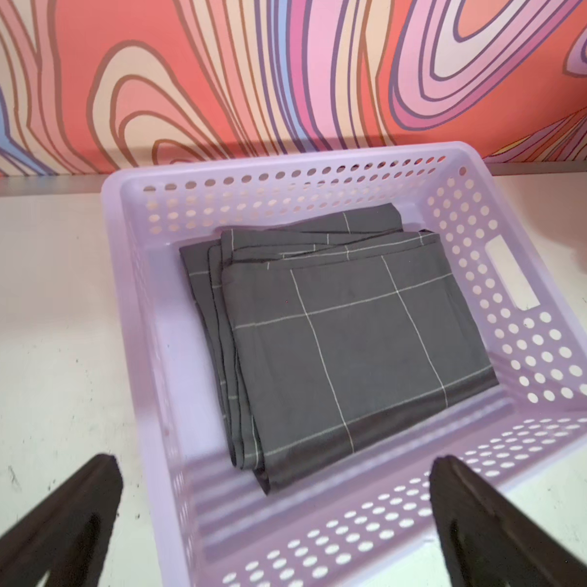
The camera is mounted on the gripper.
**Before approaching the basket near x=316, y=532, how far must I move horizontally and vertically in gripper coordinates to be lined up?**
Go 29 mm right and 147 mm down.

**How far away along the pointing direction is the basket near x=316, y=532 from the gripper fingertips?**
Approximately 64 mm.

